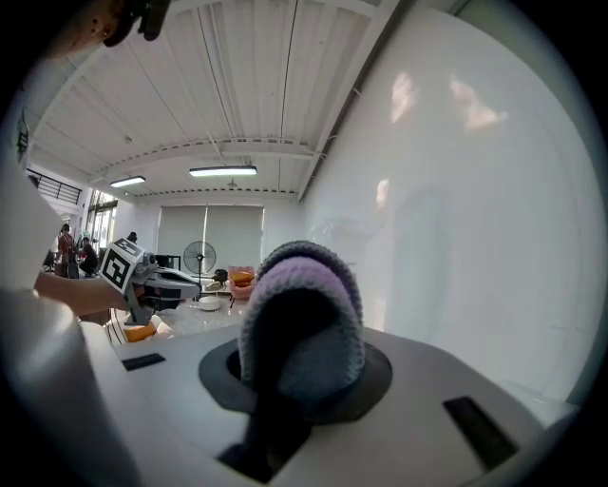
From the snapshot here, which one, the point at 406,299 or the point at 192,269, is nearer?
the point at 406,299

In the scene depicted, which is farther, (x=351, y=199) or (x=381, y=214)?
(x=351, y=199)

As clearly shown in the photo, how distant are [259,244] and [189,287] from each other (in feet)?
12.434

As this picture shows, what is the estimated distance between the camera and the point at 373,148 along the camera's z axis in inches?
35.59

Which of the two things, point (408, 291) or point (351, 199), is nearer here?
point (408, 291)

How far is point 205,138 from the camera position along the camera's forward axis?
1665 millimetres

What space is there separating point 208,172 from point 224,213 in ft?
6.221

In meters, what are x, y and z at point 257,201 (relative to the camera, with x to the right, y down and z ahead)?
(-1.246, -1.205, 3.838)

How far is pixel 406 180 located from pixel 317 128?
1672mm

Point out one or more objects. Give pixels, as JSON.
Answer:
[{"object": "cloth", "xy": [302, 320]}]

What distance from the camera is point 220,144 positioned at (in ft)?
5.978

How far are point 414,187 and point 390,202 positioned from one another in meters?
0.188

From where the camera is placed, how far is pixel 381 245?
863mm

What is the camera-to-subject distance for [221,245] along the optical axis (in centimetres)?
373.5

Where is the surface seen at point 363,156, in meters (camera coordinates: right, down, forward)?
(0.523, -0.750, 1.061)

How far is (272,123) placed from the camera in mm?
1574

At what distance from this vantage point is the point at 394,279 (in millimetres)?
725

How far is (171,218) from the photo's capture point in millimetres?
3476
